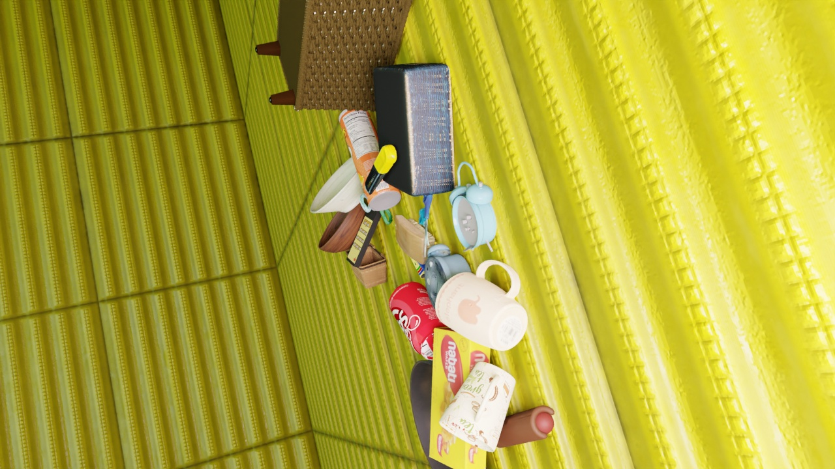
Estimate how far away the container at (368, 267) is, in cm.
131.3
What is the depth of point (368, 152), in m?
1.12
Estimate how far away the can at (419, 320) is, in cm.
102.4
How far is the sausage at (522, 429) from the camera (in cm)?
79.5
